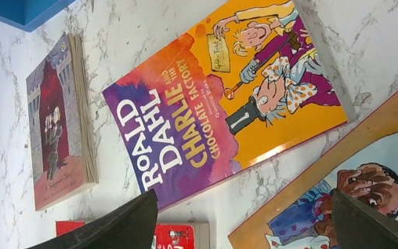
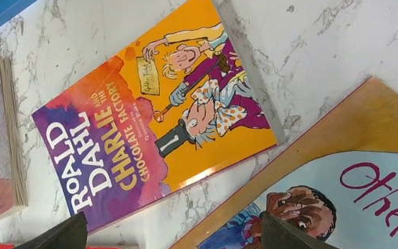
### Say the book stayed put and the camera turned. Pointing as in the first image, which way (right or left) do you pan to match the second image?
right

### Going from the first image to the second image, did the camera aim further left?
no

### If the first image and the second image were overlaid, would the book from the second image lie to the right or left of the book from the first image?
left

